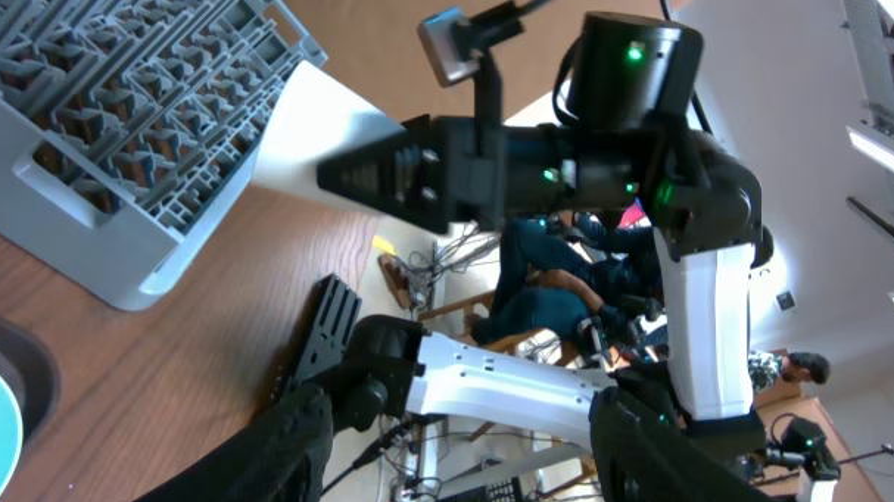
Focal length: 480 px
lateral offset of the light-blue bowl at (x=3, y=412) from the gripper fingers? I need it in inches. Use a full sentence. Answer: The left/right gap between the gripper fingers and the light-blue bowl at (x=3, y=412) measures 10.2 inches left.
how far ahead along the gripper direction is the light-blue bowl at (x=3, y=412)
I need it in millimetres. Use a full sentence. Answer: In the pointing direction, the distance still to close between the jaws and the light-blue bowl at (x=3, y=412) is 129 millimetres.
